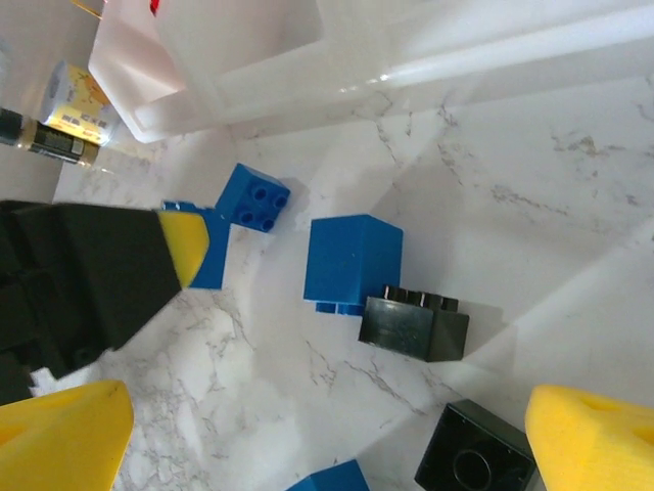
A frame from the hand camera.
Q: Does the black lego at <414, 323> lie to the right of the claw here? Yes or no?
A: yes
Q: Along the camera's axes, how far is it from the blue lego at <354, 261> to the black lego at <414, 323> in each of left/right, up/down and forward/back? Round it.
A: right by 2 cm, down by 2 cm and back by 2 cm
